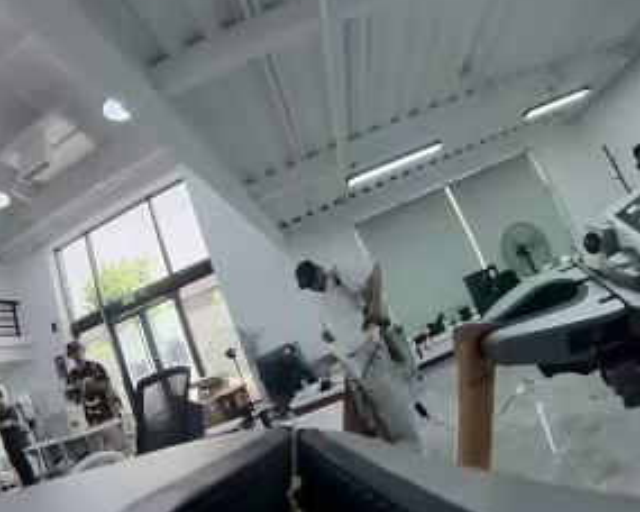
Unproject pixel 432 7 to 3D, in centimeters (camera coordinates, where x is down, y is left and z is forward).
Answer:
(-186.3, -87.4, 220.9)

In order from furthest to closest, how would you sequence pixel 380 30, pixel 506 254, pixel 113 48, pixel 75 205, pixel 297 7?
pixel 75 205
pixel 506 254
pixel 380 30
pixel 297 7
pixel 113 48

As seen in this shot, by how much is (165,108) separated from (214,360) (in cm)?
443.9

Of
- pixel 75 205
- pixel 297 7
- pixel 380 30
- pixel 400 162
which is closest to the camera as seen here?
pixel 297 7

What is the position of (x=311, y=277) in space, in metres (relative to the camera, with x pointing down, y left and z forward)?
(0.160, 0.066, 2.535)

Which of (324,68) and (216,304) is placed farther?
(216,304)

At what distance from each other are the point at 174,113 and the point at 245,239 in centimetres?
380.3

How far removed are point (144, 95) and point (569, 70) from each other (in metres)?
5.04

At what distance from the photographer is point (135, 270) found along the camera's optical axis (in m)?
5.87

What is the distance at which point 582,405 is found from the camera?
2.02m

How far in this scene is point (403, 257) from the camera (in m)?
5.56

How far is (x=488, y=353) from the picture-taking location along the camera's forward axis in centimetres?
23.6

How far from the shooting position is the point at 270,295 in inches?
213.26

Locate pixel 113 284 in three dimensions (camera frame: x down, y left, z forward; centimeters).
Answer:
(53.0, 400.7, 586.0)

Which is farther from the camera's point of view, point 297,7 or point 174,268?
point 174,268

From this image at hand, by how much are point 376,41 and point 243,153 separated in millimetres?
1532

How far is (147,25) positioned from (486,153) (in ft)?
18.75

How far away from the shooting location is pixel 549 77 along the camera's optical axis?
3.76 metres

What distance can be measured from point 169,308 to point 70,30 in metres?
5.27

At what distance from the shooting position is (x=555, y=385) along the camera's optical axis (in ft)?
8.45

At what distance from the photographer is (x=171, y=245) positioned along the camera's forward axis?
19.296 ft

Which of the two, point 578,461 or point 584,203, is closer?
point 578,461

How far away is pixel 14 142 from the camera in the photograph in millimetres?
4332
